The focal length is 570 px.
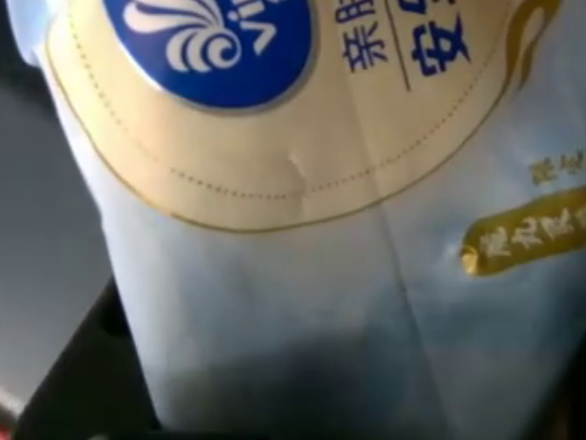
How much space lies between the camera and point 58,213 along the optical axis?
30.5 centimetres

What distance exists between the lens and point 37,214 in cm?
30.2

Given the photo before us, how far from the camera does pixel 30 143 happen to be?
0.309 meters

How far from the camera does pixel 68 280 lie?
298 millimetres

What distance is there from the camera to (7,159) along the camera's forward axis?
304 mm

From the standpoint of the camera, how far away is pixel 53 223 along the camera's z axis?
30.3cm

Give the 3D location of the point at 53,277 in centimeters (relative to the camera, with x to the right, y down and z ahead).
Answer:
(-12.3, 2.9, 29.6)

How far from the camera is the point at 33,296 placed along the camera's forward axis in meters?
0.292

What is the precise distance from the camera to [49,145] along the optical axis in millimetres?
312

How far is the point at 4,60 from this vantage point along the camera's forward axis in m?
0.307
